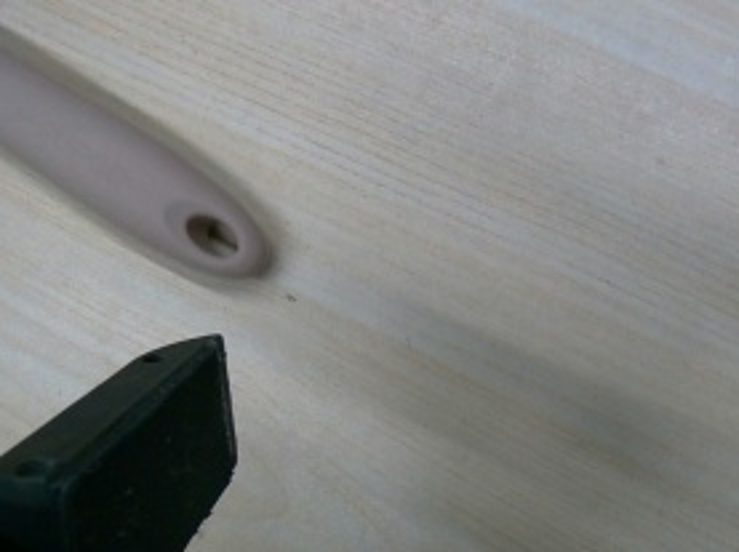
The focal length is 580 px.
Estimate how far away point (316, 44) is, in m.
0.137
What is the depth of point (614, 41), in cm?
13.1
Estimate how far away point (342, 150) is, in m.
0.136
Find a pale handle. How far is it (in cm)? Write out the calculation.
Location: (126, 177)
Edge pixels: (51, 177), (97, 104)
Apparent span = √((97 − 51)² + (177 − 104)²) = 86 px
Real span ≈ 2.1 cm
Depth = focal length × real span ÷ apparent span = 580 × 2.1 ÷ 86 = 14.2 cm
